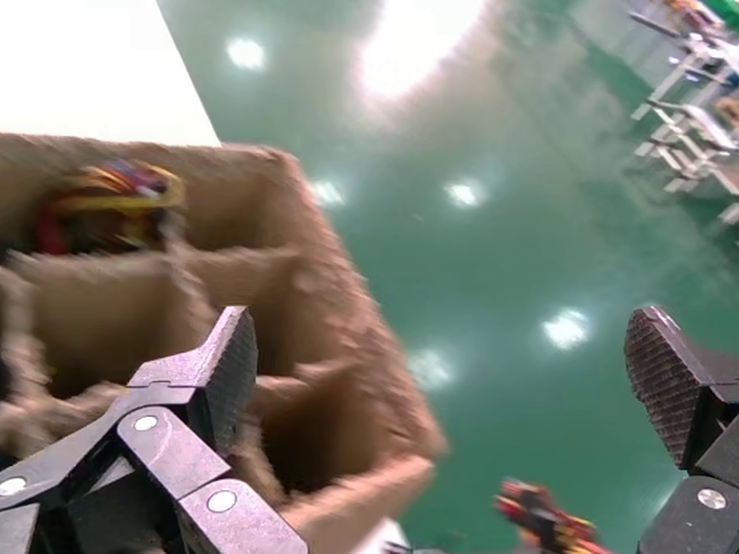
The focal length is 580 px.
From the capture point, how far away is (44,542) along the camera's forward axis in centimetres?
8.1

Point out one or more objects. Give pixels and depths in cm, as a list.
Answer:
- cardboard box (364, 350): 38.1 cm

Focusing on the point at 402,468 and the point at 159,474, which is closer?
the point at 159,474

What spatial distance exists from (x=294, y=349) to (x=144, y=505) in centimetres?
33.6

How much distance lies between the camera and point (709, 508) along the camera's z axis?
0.073 metres

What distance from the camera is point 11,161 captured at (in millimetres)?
343

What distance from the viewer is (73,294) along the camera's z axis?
0.337 meters

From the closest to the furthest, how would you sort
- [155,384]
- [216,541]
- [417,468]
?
[216,541]
[155,384]
[417,468]

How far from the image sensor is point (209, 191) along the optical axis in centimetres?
42.3

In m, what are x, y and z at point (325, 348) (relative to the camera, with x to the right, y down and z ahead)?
(-0.030, 0.050, 0.407)

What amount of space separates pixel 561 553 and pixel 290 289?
9.93 inches

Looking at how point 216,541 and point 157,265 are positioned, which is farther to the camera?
point 157,265

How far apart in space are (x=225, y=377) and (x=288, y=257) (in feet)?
0.971

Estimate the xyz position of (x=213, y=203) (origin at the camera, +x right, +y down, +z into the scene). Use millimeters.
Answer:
(-113, -54, 431)

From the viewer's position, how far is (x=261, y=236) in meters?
0.458

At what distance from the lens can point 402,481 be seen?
0.334m

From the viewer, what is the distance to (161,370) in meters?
0.119

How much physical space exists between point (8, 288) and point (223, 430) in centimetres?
23.8
